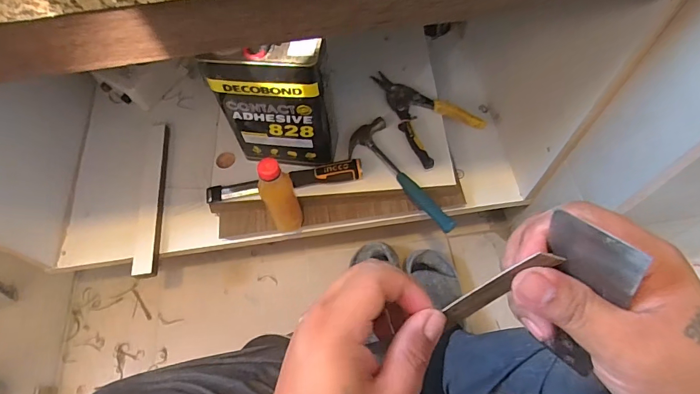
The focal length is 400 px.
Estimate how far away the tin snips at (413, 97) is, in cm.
77.7
